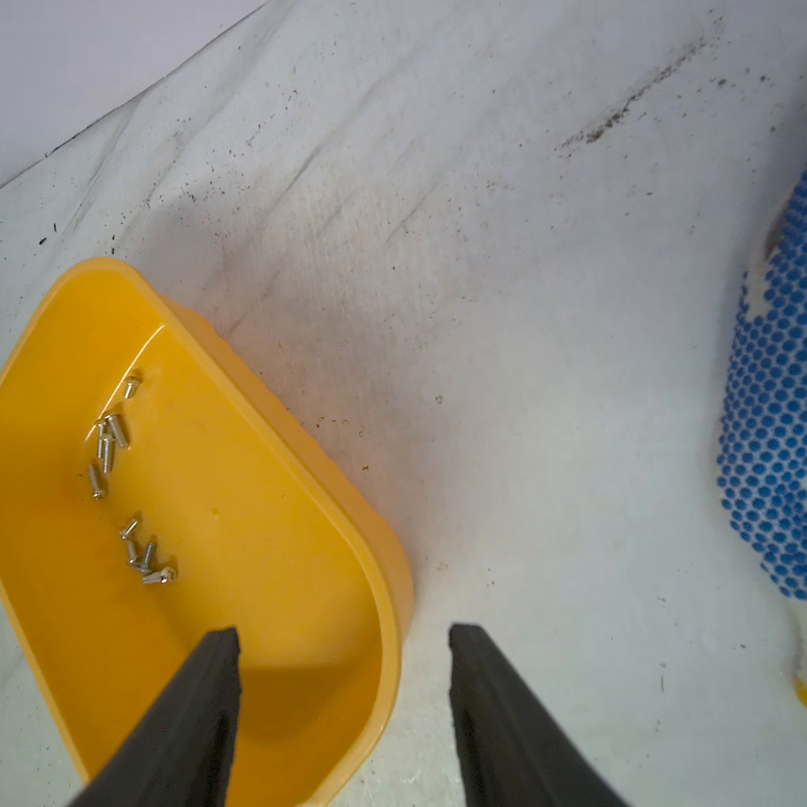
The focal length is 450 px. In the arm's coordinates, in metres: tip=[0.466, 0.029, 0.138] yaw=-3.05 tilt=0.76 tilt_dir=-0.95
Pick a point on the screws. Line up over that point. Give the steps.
Screws: pixel (107, 446)
Going straight down, the gripper lands at: (458, 565)
Error right in the picture ≈ -0.226 m
Error up in the picture ≈ 0.054 m
Picture right, in the arm's axes = (cos(yaw), sin(yaw)) = (cos(-3.05), sin(-3.05)) = (-0.996, -0.091)
Picture up, in the arm's axes = (-sin(yaw), cos(yaw)) = (0.091, -0.996)
Move = error right × picture right + error up × picture up = -0.226 × (-0.996, -0.091) + 0.054 × (0.091, -0.996) = (0.230, -0.033) m
New position = tip + move = (0.466, 0.029) + (0.230, -0.033) = (0.696, -0.004) m
Distance to move = √(0.230² + (-0.033)²) = 0.232 m
Lined up before moving (within 0.02 m)? 0.232 ≥ 0.02, so no
